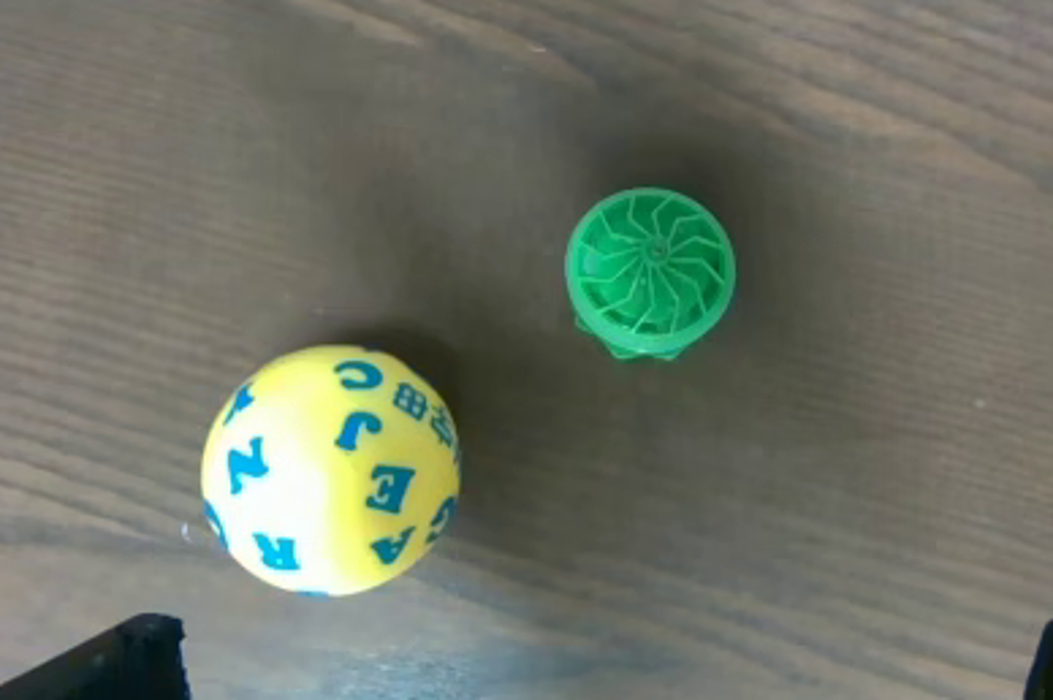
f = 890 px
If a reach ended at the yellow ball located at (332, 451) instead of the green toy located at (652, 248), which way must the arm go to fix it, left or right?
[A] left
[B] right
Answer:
B
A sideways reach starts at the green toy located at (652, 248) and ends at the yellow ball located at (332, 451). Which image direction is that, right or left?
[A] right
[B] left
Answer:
B
